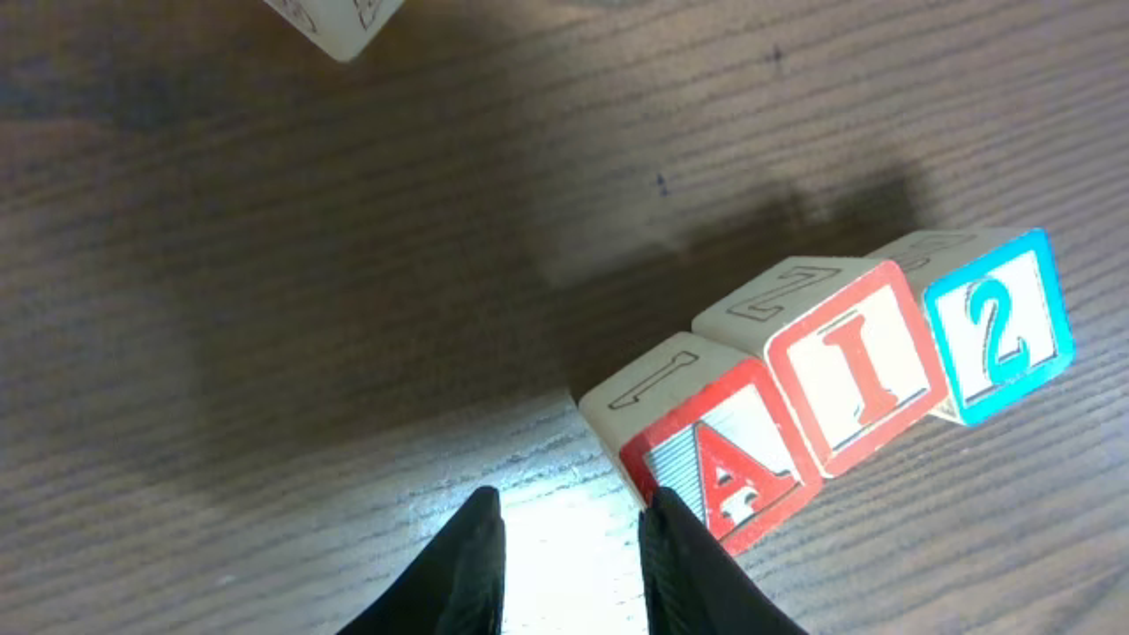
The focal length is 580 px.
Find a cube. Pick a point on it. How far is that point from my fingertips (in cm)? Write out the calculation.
Where the fingertips would meet: pixel (563, 521), depth ≈ 9.5 cm
Cube: pixel (688, 417), depth ≈ 9.5 cm
Forward = object depth - fingertip depth = 9.5 - 9.5 = 0.0 cm
Right of the fingertips ≈ 2.1 cm
Down from the fingertips ≈ -1.7 cm
Distance = √(forward² + right² + down²) = √(0.0² + 2.1² + (-1.7)²) = 2.7 cm
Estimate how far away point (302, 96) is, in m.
0.104
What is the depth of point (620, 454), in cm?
9.4
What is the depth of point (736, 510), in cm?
9.8
